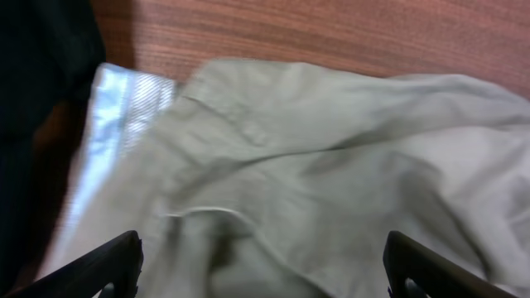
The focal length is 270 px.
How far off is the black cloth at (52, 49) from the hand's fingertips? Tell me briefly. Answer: Around 143 mm, I'd say.
